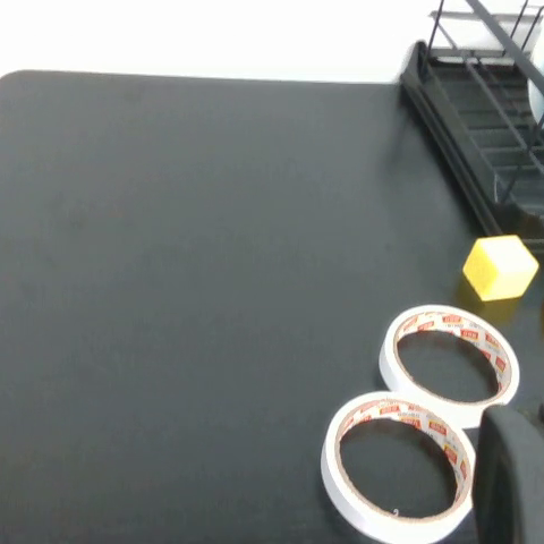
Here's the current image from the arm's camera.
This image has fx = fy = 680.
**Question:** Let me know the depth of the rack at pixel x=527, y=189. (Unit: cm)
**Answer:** ~64.6 cm.

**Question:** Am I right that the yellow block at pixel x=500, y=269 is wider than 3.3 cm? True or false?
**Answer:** True.

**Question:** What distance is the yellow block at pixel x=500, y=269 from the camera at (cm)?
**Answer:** ~52.3 cm.

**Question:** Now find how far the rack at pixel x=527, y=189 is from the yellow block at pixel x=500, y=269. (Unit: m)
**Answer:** ~0.160 m.

